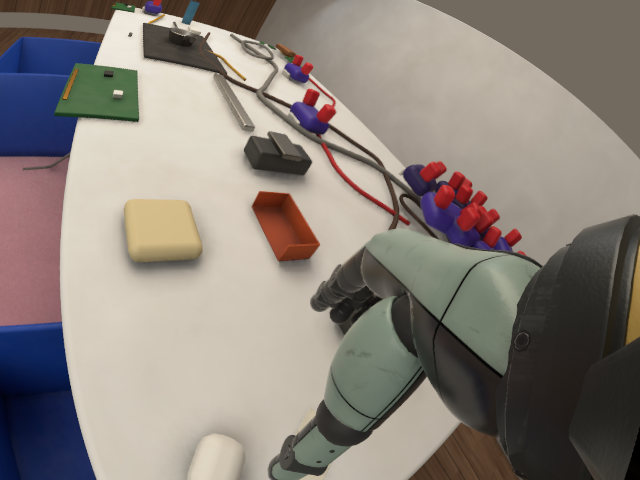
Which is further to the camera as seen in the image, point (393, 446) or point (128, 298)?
point (393, 446)

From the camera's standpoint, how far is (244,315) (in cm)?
37.0

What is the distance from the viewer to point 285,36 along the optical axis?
2.861 metres

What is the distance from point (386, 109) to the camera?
2.004 metres

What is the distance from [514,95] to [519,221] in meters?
0.706

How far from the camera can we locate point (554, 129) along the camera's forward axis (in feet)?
3.966

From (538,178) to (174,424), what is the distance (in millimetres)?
1737

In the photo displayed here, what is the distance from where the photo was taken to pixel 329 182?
743 mm

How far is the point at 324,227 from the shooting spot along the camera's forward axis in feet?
1.961

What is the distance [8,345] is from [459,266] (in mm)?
775

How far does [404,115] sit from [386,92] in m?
0.252

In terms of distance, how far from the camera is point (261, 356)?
343 mm

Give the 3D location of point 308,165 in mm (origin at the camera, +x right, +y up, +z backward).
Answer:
(-25, 164, -665)

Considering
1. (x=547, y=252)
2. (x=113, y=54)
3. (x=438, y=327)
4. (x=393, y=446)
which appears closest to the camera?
(x=438, y=327)

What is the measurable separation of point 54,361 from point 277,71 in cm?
134.3

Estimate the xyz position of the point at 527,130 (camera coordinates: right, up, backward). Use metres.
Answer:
(1.110, 0.586, -1.323)

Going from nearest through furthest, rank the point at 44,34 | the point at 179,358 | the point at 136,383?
the point at 136,383
the point at 179,358
the point at 44,34

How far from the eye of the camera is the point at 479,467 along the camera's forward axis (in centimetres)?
121.8

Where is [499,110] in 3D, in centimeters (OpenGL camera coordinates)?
(100.8, 72.7, -142.8)

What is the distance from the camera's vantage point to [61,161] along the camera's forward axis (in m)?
1.114

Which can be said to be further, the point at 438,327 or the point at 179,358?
the point at 179,358

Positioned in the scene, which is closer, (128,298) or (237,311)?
(128,298)

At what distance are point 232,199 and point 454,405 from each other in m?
0.495
